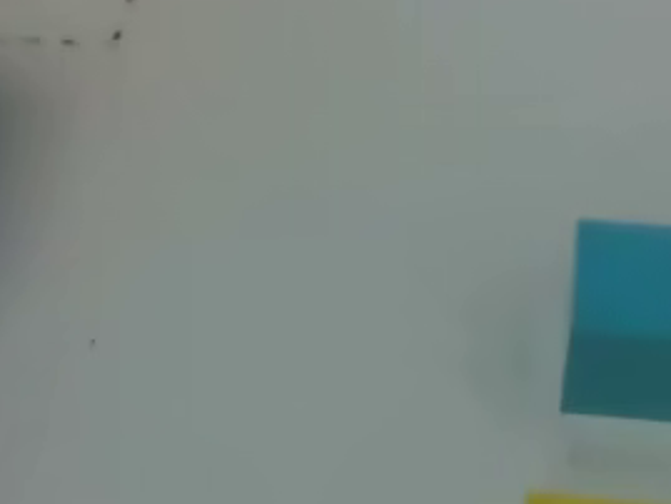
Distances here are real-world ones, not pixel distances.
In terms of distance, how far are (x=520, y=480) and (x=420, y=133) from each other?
141mm

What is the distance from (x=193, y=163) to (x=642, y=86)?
0.504ft

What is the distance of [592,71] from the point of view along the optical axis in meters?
0.52

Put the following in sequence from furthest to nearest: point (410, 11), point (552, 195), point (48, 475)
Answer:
point (410, 11), point (552, 195), point (48, 475)

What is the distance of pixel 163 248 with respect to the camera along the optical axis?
1.552ft

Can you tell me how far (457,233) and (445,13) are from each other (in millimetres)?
107

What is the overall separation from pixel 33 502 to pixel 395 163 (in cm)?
16.3

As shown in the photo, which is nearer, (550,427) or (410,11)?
(550,427)

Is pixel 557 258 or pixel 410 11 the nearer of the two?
pixel 557 258

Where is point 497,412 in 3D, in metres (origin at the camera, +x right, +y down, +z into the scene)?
(0.046, 0.045, 0.425)

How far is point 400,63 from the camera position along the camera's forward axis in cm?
52.9

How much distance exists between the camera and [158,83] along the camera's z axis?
526 millimetres

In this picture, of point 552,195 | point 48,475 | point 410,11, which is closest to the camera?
point 48,475

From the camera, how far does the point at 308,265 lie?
0.47m

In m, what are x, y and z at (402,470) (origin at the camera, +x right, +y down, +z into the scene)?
(0.018, 0.060, 0.413)

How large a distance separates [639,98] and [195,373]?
7.18 inches

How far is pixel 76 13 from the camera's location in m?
0.55

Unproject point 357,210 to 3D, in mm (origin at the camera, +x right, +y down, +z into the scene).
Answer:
(7, -13, 482)

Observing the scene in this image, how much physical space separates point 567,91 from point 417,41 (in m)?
0.06

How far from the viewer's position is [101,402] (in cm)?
43.3

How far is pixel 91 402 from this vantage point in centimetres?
43.3

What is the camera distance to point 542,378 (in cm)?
43.3
